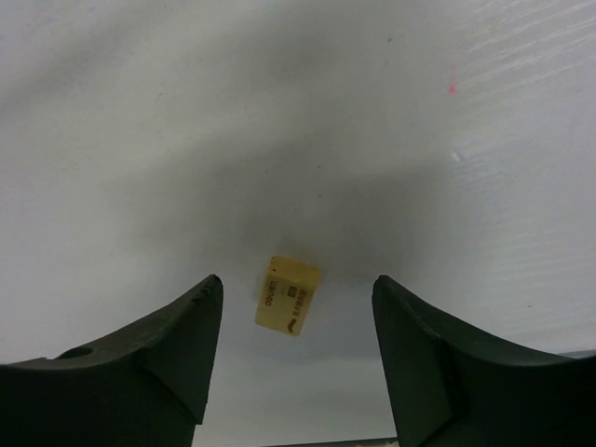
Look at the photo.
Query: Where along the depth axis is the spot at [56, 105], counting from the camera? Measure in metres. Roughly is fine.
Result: ~0.14m
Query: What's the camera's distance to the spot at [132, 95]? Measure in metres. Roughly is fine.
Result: ~0.13m
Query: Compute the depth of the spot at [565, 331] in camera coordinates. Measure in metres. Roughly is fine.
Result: ~0.14m
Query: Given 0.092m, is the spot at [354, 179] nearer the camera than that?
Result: No
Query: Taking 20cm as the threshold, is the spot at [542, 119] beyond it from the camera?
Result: No
